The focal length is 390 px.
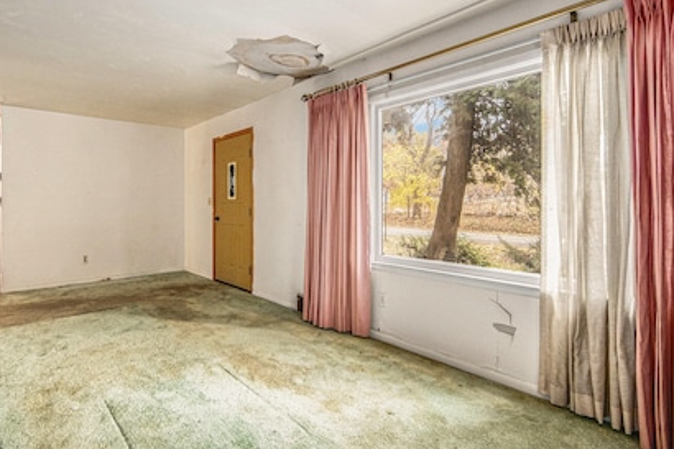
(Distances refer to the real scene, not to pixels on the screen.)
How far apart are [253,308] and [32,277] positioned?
3105mm

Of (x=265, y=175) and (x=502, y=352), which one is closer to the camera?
(x=502, y=352)

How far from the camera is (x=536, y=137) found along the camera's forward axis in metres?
2.72

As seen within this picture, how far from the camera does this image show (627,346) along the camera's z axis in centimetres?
225

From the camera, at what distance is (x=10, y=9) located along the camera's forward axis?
2030mm

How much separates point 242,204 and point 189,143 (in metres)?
1.84

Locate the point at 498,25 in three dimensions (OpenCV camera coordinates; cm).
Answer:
(98, -127, 265)

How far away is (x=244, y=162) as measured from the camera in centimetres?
485

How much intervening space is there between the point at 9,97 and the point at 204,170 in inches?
103

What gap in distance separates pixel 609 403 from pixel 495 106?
185cm

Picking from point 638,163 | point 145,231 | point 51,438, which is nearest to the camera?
point 51,438

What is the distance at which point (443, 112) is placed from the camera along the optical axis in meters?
3.20

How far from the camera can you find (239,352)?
291 cm

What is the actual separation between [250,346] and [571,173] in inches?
94.4

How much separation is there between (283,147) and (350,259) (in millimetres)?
1603

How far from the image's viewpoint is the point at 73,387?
7.08 ft

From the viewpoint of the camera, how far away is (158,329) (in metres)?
3.26

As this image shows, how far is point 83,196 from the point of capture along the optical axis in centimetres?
489

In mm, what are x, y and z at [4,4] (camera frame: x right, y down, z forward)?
(-2058, -1369, 1969)

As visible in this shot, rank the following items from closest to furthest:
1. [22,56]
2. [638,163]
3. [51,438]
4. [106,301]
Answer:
[51,438] < [638,163] < [22,56] < [106,301]

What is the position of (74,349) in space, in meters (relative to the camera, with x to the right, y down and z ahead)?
(-2.03, 0.97, 2.69)

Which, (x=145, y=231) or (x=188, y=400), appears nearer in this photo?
(x=188, y=400)
